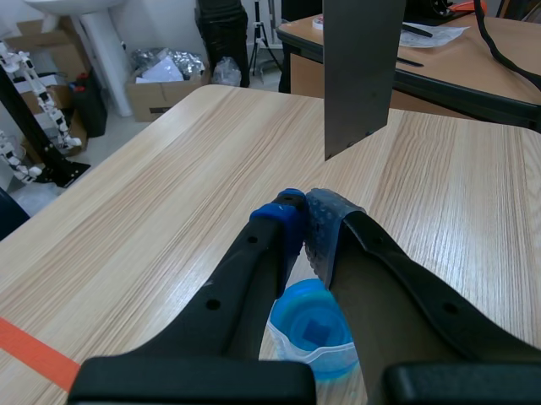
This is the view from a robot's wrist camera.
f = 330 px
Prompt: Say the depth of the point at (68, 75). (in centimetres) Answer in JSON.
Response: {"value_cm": 218.4}

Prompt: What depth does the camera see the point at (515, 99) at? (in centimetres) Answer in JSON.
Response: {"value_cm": 52.7}

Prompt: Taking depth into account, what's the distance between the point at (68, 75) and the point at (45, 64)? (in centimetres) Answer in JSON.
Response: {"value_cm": 13.2}

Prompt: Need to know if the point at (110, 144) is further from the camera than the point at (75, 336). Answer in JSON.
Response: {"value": true}

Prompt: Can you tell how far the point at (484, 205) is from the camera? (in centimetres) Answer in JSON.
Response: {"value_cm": 39.3}

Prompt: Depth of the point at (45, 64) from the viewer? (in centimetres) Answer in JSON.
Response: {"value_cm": 211.3}

